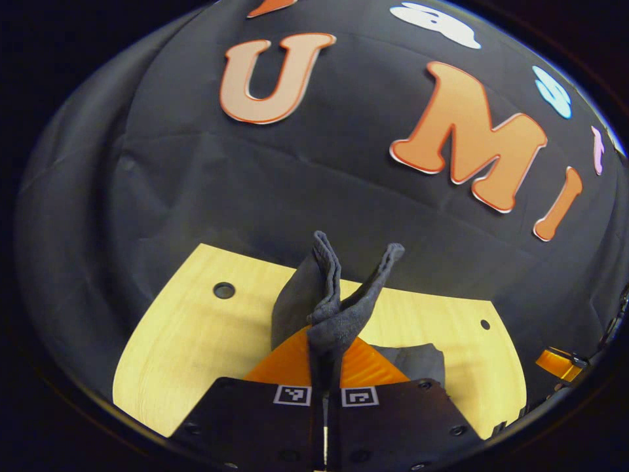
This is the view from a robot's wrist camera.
Input: distance camera the wooden table located at (189, 340)
Measure in centimeters. No need to be exact.
Output: 35 cm
Input: depth of the spot at pixel (434, 128)
Measure in centimeters. No need to be exact.
Output: 35 cm
Input: distance from camera to the spot at pixel (392, 189), in centimeters? No need to be exact.
Output: 48 cm
Input: Give me the direct distance from the wooden table located at (189, 340) to the spot at pixel (371, 239). Measure in centimeters. No need to be exact.
Output: 56 cm
Input: So how far away from us is the spot at pixel (194, 361) in this picture, in centimeters? No need to be exact.
Output: 30 cm
Input: Distance of the spot at pixel (288, 166) from camera < 61 cm? (yes/no)
Output: yes
Input: If you measured straight from the spot at pixel (434, 128) to the spot at pixel (433, 159) with a ruler, what would you get, in centimeters? No need to be exact.
Output: 9 cm
Input: Can you measure the spot at pixel (392, 189) to the spot at pixel (360, 200), in centimeters? No need to be exact.
Output: 9 cm
